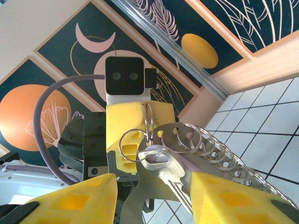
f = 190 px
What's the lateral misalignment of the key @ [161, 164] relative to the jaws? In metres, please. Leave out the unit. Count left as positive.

-0.005

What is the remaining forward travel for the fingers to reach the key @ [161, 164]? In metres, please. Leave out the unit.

0.018

